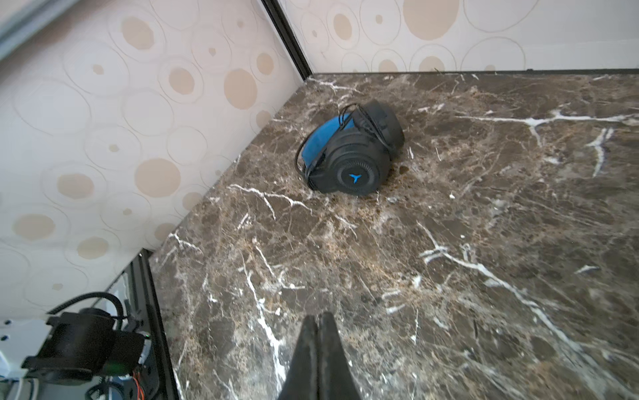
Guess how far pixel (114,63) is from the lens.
497 millimeters.
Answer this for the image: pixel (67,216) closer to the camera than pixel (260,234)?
Nope.
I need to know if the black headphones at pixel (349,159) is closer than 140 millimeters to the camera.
Nope.
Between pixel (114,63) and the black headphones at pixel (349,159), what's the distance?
574 millimeters.
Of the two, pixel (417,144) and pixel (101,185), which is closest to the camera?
Pixel (417,144).
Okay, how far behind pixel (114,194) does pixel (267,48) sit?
127 millimeters.
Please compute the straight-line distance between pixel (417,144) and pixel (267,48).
570 millimeters.
